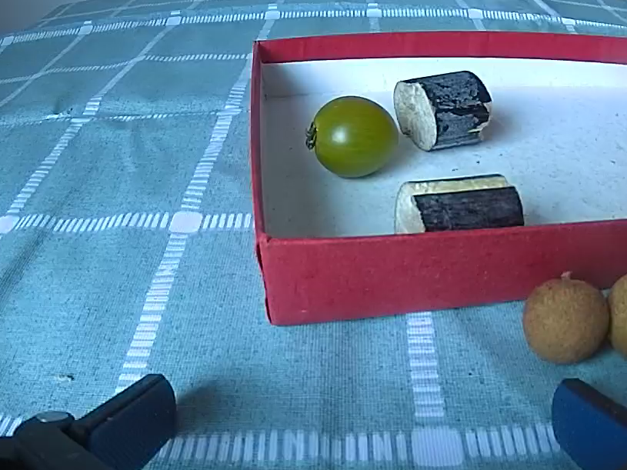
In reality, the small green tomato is 3.4 centimeters wide.
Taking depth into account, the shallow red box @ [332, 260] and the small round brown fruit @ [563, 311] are 6.6 centimeters apart.
